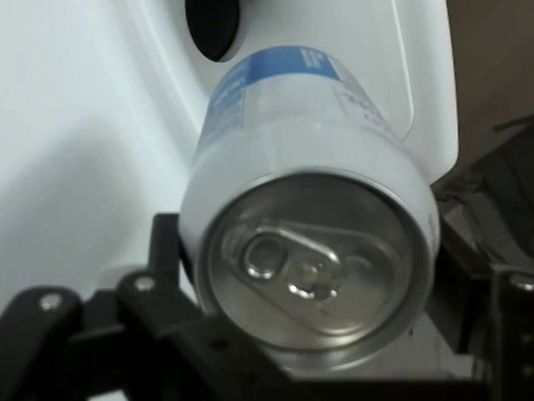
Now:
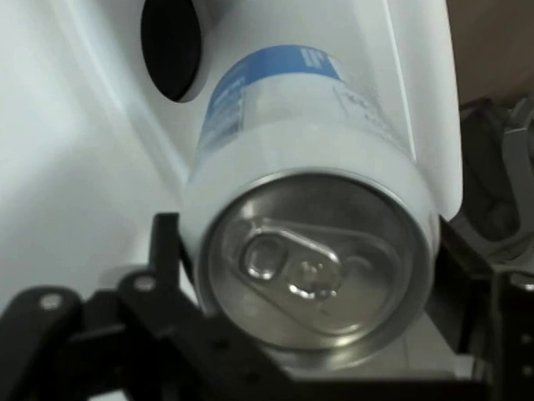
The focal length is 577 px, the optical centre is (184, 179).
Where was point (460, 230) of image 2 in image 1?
[503, 246]
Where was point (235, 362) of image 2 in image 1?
on the gripper
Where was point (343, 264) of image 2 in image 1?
moved
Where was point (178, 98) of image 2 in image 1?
[217, 59]
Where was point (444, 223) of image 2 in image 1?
on the gripper
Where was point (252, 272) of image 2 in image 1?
moved
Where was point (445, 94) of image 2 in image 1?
[443, 57]
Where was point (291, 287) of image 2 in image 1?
moved
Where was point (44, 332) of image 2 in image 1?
on the gripper
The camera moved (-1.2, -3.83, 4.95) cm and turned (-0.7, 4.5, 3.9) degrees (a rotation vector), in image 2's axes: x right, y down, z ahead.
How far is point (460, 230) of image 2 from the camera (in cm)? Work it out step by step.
Match in image 1: (503, 246)
Lens distortion: small
Without the rotation = (503, 246) rotated by (0.7, -4.5, -3.9) degrees = (449, 217)
Disparity in y = 217 − 230 = -13 px
Pixels from centre = 217 − 179 = 38 px
Depth = (focal length × move down − pixels from centre × move ahead) ÷ disparity = (577 × (-3.83) − 38 × 4.95) ÷ (-13) = (-2209.91 − 188.1) ÷ (-13) = -2398.01 ÷ (-13) = 184.5 cm
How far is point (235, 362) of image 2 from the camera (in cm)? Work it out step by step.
Match in image 1: it moves with the camera, so can't triangulate
Depth ≈ 9.0 cm
